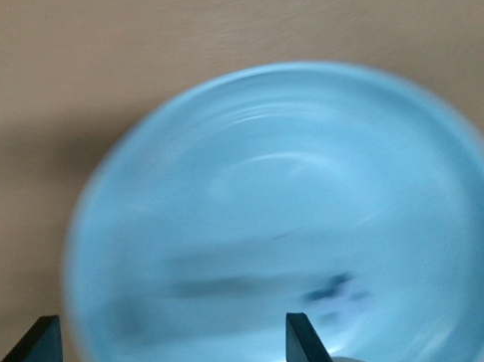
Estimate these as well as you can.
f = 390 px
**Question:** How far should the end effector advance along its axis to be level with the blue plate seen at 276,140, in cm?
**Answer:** 2.1 cm.

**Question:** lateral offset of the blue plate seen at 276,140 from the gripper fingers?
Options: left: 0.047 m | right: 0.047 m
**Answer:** right: 0.047 m

